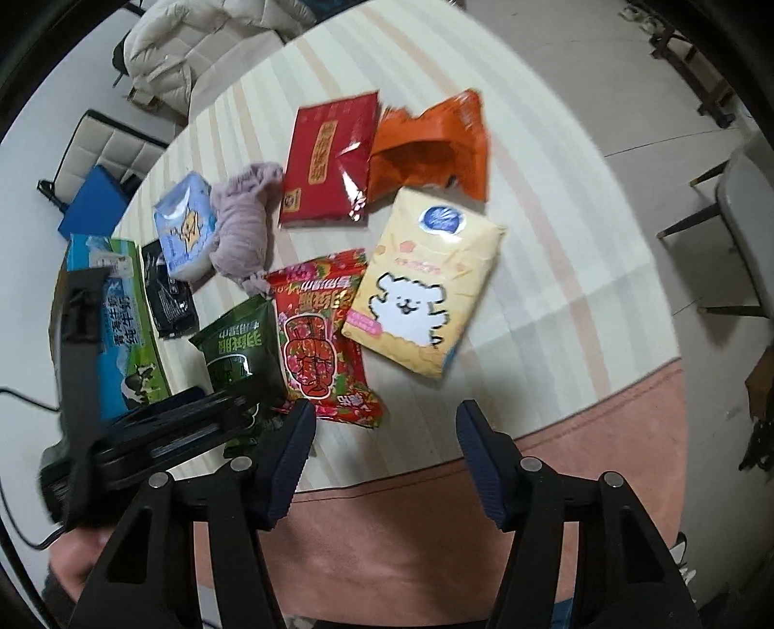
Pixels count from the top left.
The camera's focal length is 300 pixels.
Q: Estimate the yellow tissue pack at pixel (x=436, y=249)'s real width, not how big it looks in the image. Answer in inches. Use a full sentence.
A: A gripper closing on the yellow tissue pack at pixel (x=436, y=249) needs an opening of about 2.3 inches.
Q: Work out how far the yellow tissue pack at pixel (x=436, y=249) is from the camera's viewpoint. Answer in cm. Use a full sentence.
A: In camera coordinates, the yellow tissue pack at pixel (x=436, y=249) has a depth of 14.4 centimetres.
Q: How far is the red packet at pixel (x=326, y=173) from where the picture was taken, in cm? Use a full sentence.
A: Measured from the camera, the red packet at pixel (x=326, y=173) is 18.7 centimetres away.
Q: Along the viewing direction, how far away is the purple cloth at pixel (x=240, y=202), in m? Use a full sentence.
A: Relative to the camera, the purple cloth at pixel (x=240, y=202) sits at a depth of 0.190 metres.
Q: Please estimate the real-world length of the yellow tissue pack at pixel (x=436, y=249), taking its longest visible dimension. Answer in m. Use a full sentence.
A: The overall length of the yellow tissue pack at pixel (x=436, y=249) works out to 0.088 metres.
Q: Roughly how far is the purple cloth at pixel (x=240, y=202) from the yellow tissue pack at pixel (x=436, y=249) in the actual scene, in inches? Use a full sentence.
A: Going straight from the purple cloth at pixel (x=240, y=202) to the yellow tissue pack at pixel (x=436, y=249) covers 6.0 inches.
